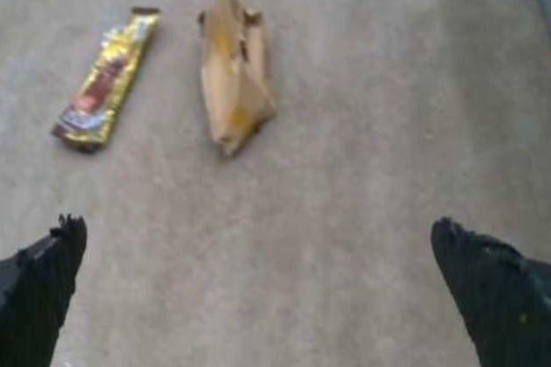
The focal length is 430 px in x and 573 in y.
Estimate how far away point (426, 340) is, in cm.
37.8
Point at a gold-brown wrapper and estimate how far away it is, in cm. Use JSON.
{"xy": [108, 78], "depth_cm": 59.1}
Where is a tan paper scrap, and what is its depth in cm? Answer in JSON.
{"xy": [234, 70], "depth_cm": 48.2}
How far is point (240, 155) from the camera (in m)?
0.507
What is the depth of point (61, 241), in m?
0.104
